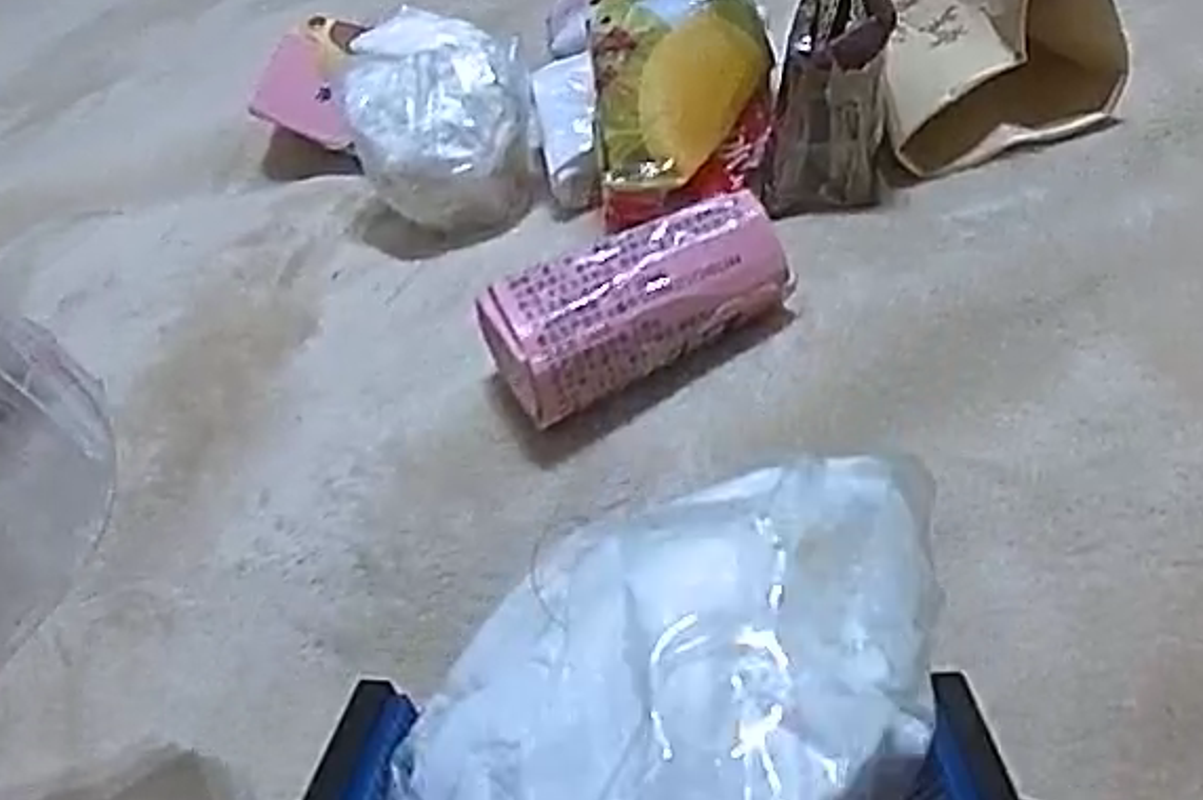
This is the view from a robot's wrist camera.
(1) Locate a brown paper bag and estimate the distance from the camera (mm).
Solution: (993, 26), 335 mm
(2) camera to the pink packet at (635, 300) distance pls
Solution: 268 mm
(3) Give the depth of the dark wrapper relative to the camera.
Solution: 306 mm
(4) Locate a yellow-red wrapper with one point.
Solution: (681, 89)
